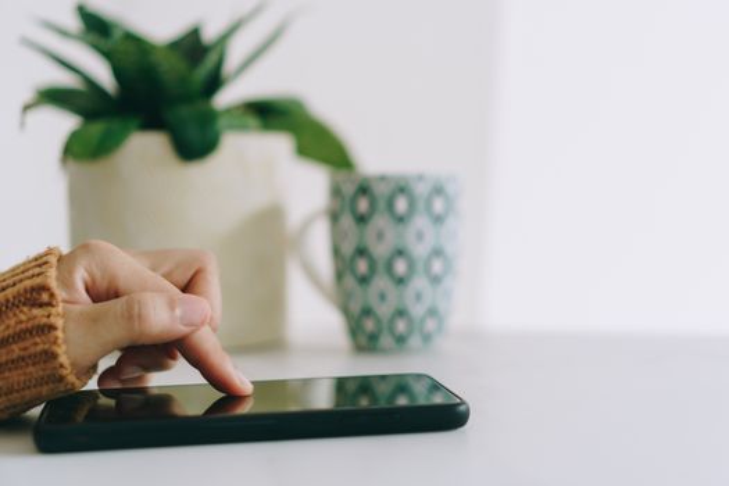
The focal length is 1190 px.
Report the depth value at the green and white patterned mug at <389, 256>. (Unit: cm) Depth: 68.7 cm.
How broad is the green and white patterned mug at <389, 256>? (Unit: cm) 9.1 cm wide.
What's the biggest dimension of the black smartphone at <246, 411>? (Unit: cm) Roughly 17.0 cm at its longest.
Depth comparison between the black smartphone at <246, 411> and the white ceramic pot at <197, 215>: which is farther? The white ceramic pot lies farther out.
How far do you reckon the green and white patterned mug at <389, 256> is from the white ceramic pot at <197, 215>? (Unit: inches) ~4.4 in
